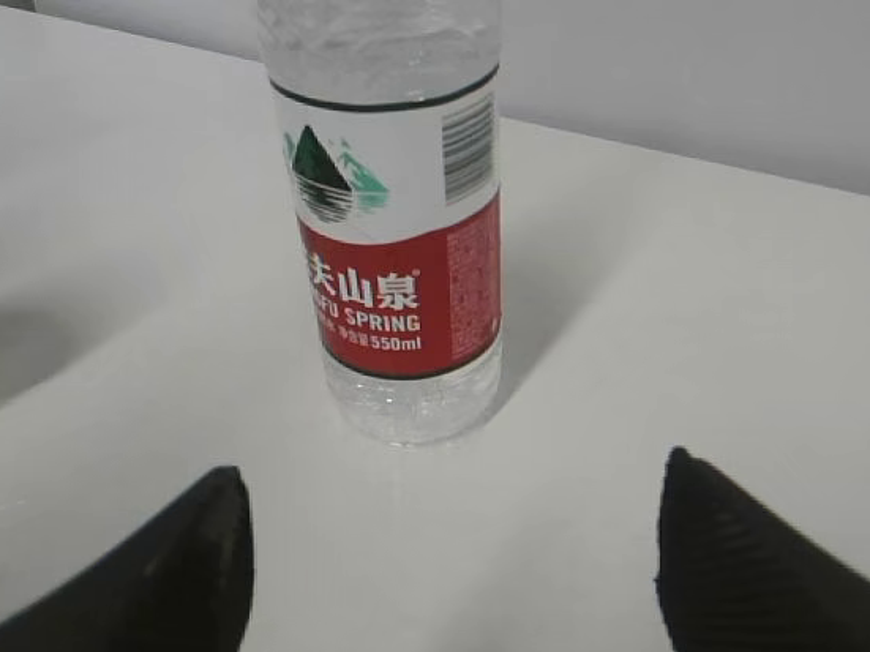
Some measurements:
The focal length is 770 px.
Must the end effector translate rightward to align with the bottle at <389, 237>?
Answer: no
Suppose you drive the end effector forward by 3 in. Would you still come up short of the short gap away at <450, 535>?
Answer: yes
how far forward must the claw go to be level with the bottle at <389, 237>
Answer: 4.6 in ahead.
